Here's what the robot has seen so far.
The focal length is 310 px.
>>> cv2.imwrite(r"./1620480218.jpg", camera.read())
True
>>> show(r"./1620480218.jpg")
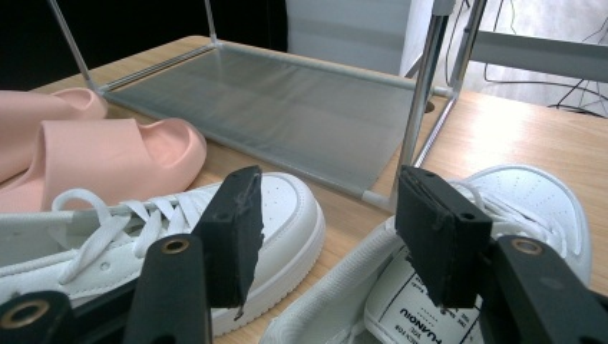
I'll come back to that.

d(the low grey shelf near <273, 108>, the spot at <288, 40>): 171.4 cm
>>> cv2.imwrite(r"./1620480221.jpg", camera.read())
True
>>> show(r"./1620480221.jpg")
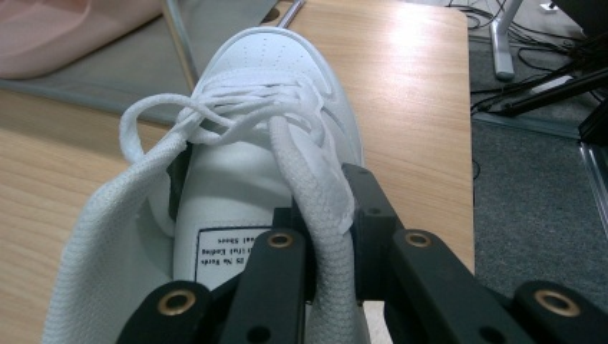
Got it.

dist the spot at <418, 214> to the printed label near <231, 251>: 15.8 cm
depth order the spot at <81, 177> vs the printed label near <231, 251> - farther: the spot at <81, 177>
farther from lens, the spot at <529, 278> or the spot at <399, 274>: the spot at <529, 278>
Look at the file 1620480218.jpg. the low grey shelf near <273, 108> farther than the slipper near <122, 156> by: 16.5 cm
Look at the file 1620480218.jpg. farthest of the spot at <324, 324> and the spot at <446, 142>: the spot at <446, 142>
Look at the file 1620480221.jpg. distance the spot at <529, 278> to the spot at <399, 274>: 98.3 cm
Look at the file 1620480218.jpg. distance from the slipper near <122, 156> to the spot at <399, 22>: 164.9 cm
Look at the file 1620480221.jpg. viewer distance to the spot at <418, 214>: 21.4 cm
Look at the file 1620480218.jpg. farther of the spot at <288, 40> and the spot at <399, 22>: the spot at <288, 40>
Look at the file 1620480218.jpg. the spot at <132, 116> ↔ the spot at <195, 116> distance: 9.1 cm
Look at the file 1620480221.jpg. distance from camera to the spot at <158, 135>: 26.2 cm
